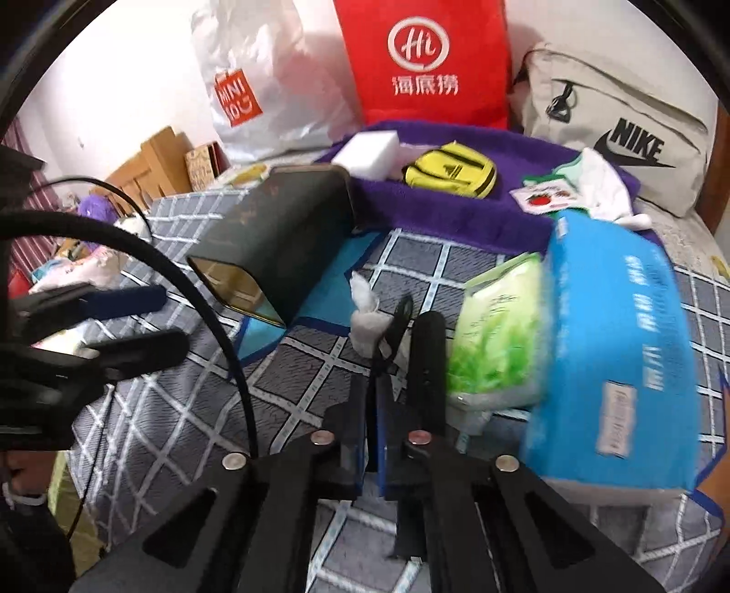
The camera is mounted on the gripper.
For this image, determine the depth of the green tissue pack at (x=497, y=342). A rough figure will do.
11 centimetres

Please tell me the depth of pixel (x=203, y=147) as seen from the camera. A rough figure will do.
64 centimetres

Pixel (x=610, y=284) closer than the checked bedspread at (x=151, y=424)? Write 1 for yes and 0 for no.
1

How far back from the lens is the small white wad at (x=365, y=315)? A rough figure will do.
15 centimetres

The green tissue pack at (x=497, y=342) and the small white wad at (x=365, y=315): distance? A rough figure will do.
7 centimetres

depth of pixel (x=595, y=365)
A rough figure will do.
8 centimetres

